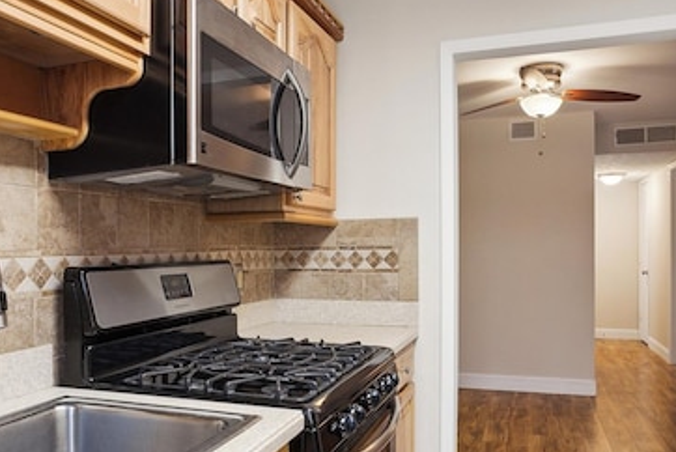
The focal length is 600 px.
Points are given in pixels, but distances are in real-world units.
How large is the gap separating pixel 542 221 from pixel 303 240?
3203mm

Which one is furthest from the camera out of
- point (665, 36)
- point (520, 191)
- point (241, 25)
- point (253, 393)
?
point (520, 191)

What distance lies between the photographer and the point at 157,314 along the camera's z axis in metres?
1.68

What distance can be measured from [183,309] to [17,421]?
26.8 inches

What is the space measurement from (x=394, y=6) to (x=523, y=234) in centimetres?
319

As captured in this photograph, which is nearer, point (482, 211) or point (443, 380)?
point (443, 380)

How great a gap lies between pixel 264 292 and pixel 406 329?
643 millimetres

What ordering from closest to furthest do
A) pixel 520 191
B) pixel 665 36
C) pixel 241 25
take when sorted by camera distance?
pixel 241 25
pixel 665 36
pixel 520 191

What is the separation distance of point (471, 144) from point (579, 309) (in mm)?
1703

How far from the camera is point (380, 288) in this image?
2.51 meters

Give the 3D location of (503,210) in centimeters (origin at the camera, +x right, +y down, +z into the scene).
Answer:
(146, -13, 533)

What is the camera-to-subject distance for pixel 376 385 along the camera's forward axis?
165 cm

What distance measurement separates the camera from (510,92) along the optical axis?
4.55 m

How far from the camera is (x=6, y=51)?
1291 mm

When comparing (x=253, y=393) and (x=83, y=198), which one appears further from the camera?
(x=83, y=198)

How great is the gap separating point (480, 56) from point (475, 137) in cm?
301

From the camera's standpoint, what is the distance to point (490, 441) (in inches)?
148

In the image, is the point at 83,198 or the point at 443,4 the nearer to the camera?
the point at 83,198

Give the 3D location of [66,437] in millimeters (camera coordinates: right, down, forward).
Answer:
(-581, 454, 1239)

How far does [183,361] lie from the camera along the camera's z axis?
167 centimetres

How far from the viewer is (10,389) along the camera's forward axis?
130cm

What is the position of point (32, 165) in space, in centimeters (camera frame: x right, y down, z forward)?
(-73, -14, 141)

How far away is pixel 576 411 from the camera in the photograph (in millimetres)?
4496
